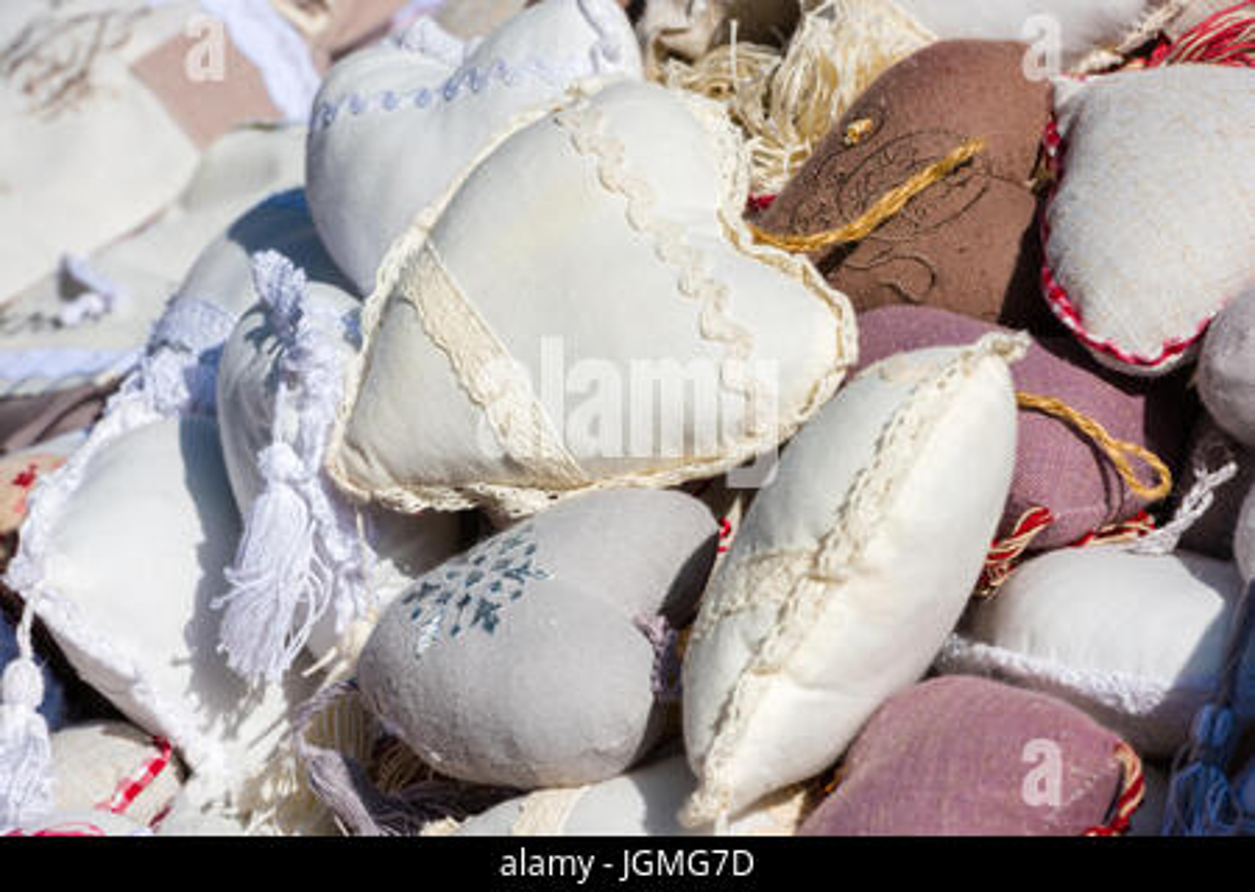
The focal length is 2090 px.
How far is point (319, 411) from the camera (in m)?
0.465
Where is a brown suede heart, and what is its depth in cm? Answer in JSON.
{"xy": [949, 213], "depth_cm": 46.8}
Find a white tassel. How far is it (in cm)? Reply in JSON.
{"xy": [297, 497], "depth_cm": 46.5}
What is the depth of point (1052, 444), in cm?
43.2
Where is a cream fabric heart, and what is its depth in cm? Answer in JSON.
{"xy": [587, 321], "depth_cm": 43.8}
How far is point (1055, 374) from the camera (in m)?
0.445
